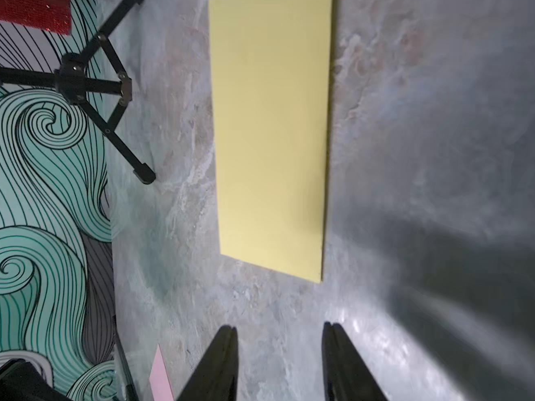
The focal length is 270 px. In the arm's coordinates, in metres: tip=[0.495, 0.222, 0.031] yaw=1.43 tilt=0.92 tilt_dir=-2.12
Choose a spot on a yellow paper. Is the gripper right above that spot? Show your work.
Yellow paper: pixel (271, 22)
Spot straight below the gripper: (331, 312)
Offset right in the image ≈ -0.034 m
Offset up in the image ≈ 0.114 m
Image right, in the arm's axes = (cos(yaw), sin(yaw)) = (cos(1.43), sin(1.43)) = (0.140, 0.990)
Image up, in the arm's axes = (-sin(yaw), cos(yaw)) = (-0.990, 0.140)
Move = offset right × image right + offset up × image up = -0.034 × (0.140, 0.990) + 0.114 × (-0.990, 0.140) = (-0.118, -0.018) m
New position = tip + move = (0.495, 0.222) + (-0.118, -0.018) = (0.377, 0.204) m
Length of the move = √((-0.118)² + (-0.018)²) = 0.119 m
Lined up (within 0.02 m)? 0.119 ≥ 0.02, so no
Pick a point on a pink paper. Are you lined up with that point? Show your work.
Pink paper: pixel (157, 378)
Spot straight below the gripper: (331, 312)
Offset right in the image ≈ -0.302 m
Offset up in the image ≈ -0.239 m
Image right, in the arm's axes = (cos(yaw), sin(yaw)) = (cos(1.43), sin(1.43)) = (0.140, 0.990)
Image up, in the arm's axes = (-sin(yaw), cos(yaw)) = (-0.990, 0.140)
Move = offset right × image right + offset up × image up = -0.302 × (0.140, 0.990) + (-0.239) × (-0.990, 0.140) = (0.194, -0.332) m
New position = tip + move = (0.495, 0.222) + (0.194, -0.332) = (0.689, -0.110) m
Length of the move = √(0.194² + (-0.332)²) = 0.385 m
Lined up (within 0.02 m)? 0.385 ≥ 0.02, so no
